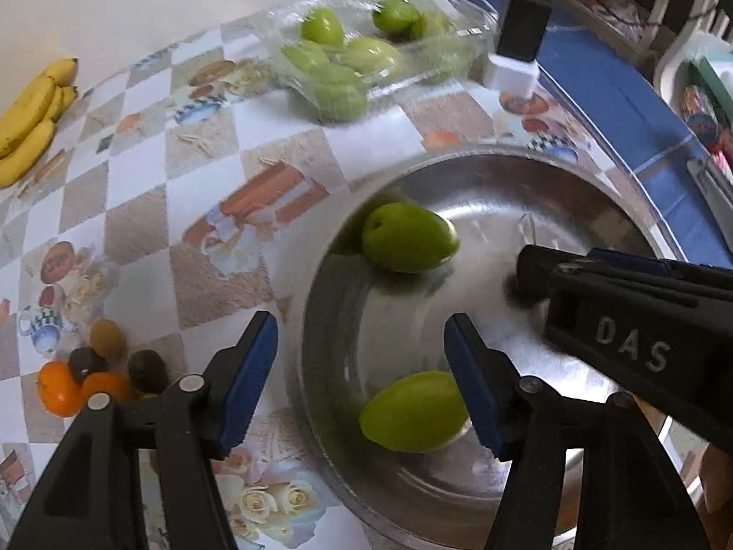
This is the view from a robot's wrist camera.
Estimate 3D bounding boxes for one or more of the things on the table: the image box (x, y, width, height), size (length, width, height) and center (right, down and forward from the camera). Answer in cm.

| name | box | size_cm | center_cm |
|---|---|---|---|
| brown round fruit | [89, 318, 37, 43] | [2.5, 2.3, 1.9] | [-16.4, 5.0, 17.2] |

